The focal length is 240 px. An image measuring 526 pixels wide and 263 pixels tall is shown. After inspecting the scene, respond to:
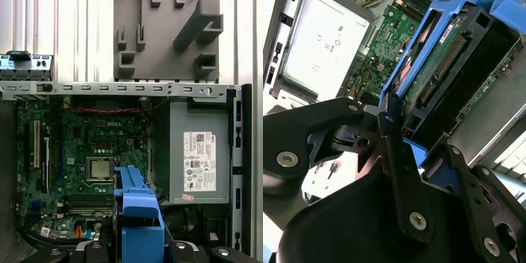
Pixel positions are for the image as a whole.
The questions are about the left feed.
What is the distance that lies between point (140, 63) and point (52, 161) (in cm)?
24.6

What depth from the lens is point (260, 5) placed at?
491mm

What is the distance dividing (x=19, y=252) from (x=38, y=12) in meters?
0.442

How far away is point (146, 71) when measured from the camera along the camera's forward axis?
0.461 meters

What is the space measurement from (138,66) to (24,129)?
0.245 meters

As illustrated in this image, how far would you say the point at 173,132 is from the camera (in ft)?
1.024

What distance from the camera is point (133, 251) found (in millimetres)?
113

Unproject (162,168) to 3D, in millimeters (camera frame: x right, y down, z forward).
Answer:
(47, 56, 362)

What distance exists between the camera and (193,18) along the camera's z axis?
354mm

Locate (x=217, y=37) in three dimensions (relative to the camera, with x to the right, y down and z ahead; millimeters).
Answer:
(170, -186, 478)

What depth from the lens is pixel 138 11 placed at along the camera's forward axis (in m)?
0.462

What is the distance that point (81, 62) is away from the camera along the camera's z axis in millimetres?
457

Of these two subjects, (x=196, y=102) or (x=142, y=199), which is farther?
(x=196, y=102)

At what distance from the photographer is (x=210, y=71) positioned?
0.444m

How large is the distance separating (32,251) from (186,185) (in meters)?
0.290

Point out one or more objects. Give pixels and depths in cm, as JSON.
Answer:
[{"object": "motherboard", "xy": [85, 149], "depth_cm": 43.8}, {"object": "fixture plate", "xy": [167, 29], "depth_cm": 46.6}, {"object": "power supply", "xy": [198, 161], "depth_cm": 31.3}, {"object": "disk", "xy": [137, 215], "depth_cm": 11.5}]

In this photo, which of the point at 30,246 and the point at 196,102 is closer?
the point at 196,102

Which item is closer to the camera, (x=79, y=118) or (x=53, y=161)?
(x=53, y=161)
